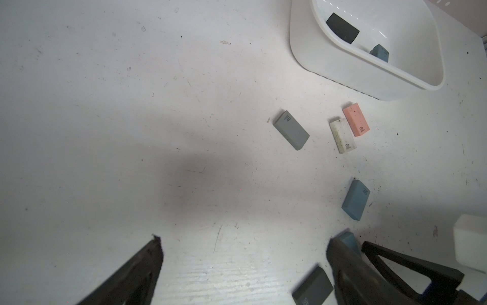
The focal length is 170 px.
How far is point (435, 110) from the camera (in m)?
0.350
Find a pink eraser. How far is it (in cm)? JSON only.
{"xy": [352, 112], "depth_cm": 25.5}
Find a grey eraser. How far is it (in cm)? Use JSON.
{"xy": [288, 126], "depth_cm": 21.3}
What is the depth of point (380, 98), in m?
0.286
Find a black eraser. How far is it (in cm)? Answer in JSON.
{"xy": [315, 289], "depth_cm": 18.5}
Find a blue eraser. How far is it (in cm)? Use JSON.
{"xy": [357, 196], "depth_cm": 22.8}
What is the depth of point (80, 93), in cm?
15.7
